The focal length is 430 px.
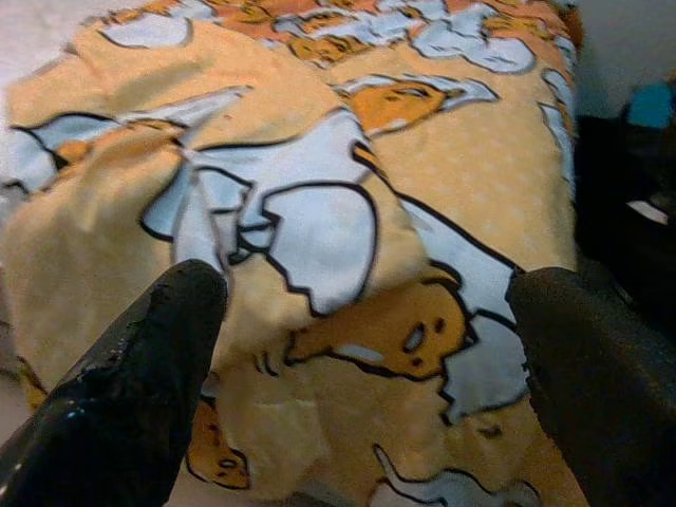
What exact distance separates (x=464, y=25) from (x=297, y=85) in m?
0.381

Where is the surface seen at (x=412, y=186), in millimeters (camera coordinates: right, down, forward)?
(65, -50, 359)

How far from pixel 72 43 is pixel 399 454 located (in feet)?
2.301

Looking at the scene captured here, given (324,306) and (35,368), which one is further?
(35,368)

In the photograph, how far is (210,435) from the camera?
517mm

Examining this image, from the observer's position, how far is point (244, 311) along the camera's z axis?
1.113ft

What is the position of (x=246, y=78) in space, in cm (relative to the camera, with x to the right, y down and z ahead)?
(-11.6, -22.0, 56.1)

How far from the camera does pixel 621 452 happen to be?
0.214 feet

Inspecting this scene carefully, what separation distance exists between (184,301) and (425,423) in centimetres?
32.7

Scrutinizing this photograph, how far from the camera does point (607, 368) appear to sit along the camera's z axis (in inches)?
2.67

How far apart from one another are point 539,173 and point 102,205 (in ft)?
1.264

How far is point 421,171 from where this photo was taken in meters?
0.371

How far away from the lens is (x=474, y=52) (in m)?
0.574

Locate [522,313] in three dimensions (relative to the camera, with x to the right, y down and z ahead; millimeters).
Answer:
(42, 15, 97)

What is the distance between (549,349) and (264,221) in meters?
0.279

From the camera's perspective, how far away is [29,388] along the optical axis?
0.446 meters

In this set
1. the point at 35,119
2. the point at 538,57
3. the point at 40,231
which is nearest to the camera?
the point at 40,231

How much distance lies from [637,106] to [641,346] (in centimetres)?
134.8

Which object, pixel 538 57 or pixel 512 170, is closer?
pixel 512 170

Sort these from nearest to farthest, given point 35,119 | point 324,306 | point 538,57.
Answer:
point 324,306
point 35,119
point 538,57

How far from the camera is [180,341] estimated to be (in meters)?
0.075

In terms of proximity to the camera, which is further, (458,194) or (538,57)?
(538,57)

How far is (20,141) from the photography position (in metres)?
0.445
